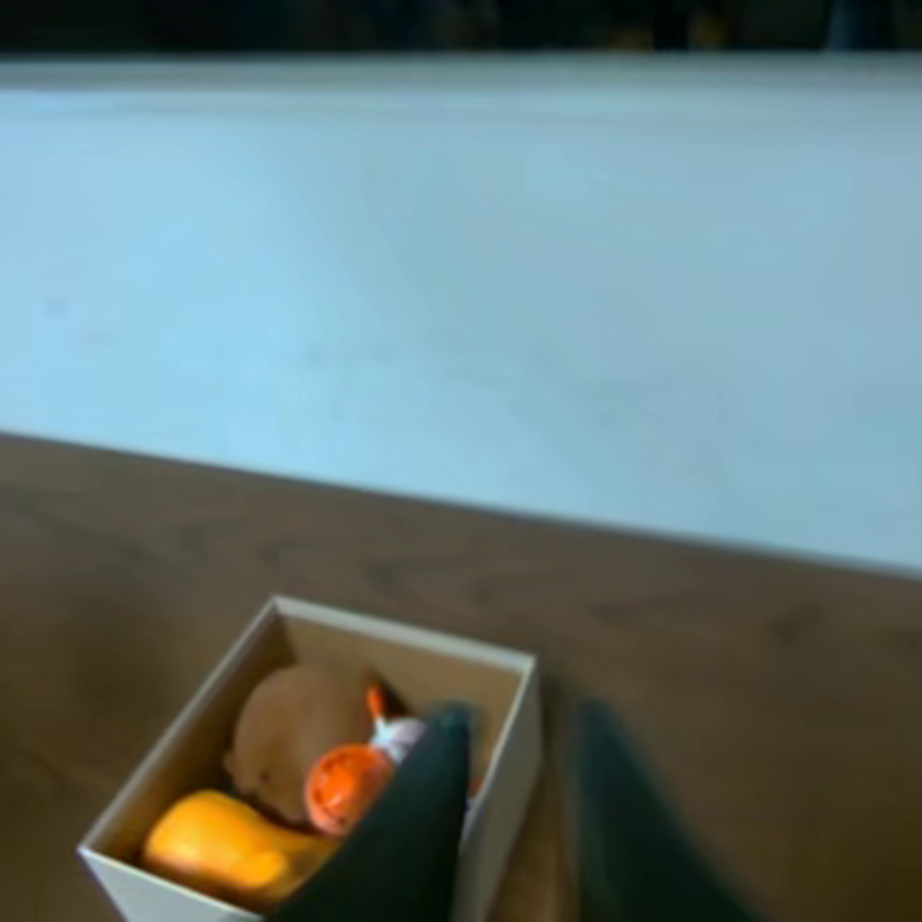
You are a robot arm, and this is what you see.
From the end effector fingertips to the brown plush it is 44.0 cm.
